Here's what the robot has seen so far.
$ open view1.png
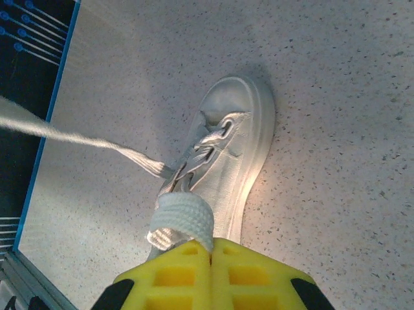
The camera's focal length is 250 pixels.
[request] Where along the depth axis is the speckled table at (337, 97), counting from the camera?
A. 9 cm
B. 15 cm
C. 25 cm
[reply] C.
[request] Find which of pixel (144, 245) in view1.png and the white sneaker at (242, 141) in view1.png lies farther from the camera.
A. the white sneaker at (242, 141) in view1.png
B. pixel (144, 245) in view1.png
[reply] B.
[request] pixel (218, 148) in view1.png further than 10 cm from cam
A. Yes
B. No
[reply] A.
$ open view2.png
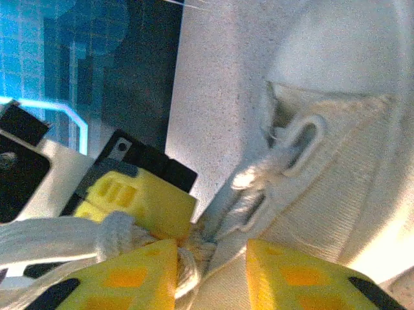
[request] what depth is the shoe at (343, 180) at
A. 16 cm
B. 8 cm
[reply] B.
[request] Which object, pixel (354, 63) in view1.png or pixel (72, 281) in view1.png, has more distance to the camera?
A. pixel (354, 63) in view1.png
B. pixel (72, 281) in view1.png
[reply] B.
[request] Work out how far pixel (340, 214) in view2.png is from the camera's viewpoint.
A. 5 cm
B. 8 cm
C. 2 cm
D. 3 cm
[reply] B.
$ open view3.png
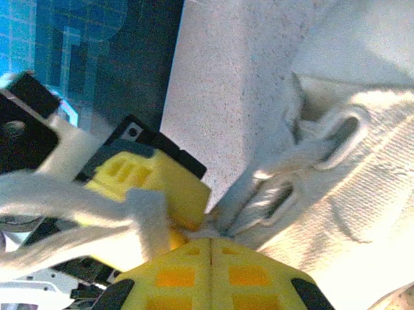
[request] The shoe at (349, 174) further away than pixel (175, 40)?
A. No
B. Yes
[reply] A.
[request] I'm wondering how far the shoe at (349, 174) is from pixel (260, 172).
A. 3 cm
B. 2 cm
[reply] A.
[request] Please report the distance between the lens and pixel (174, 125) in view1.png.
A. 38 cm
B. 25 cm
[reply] A.
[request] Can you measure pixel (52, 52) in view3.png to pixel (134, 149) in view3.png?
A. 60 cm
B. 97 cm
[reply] A.
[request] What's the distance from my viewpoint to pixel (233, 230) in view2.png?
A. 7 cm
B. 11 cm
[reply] B.
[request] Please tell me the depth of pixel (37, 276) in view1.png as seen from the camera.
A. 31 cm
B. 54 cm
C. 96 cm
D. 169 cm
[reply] B.
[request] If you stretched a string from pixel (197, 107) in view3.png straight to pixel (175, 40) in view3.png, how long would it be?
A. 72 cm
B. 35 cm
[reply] B.
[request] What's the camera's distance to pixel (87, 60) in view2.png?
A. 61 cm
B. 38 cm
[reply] A.
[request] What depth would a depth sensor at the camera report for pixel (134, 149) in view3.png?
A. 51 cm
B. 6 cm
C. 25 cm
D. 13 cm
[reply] D.
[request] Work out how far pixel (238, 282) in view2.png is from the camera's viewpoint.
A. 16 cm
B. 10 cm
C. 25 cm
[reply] B.
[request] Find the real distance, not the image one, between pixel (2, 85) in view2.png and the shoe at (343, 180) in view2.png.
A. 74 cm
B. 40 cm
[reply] A.
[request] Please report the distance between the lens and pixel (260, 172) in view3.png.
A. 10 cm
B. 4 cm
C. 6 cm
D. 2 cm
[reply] A.
